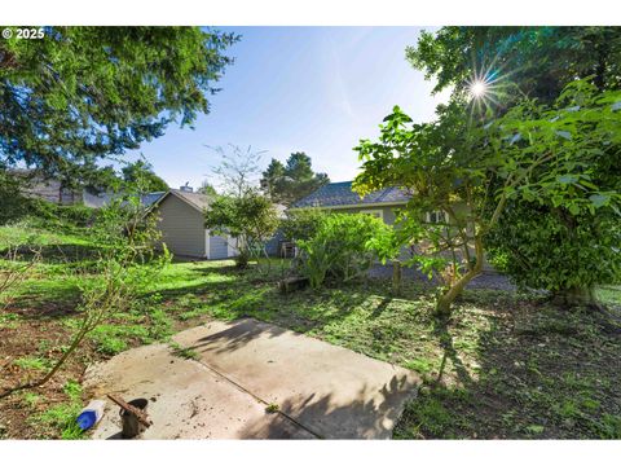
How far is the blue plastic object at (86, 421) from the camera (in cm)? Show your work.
Endpoints: (86, 410), (86, 430)
Actual size ≈ 13.6 cm
Apparent size = 430 − 410 = 20 px
Focal length ≈ 270 px
Distance from the camera = focal length × actual size ÷ apparent size = 270 × 13.6 ÷ 20 = 183.6 cm
